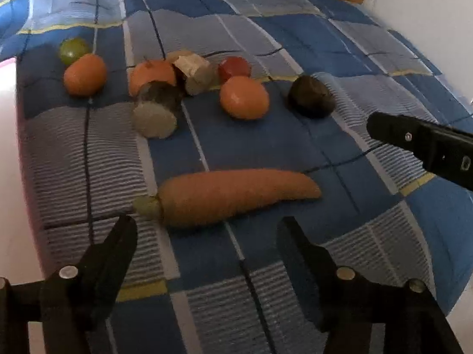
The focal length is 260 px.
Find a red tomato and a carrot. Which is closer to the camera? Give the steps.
Red tomato: pixel (234, 68), depth ≈ 22.5 cm
Carrot: pixel (230, 194), depth ≈ 13.9 cm
Depths: 13.9 < 22.5
Closer to the camera: carrot
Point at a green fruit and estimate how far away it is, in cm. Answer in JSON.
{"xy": [75, 50], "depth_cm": 22.7}
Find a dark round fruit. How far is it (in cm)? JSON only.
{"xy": [310, 96], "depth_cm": 21.0}
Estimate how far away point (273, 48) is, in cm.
28.3
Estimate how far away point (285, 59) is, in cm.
26.9
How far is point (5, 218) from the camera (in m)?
0.131
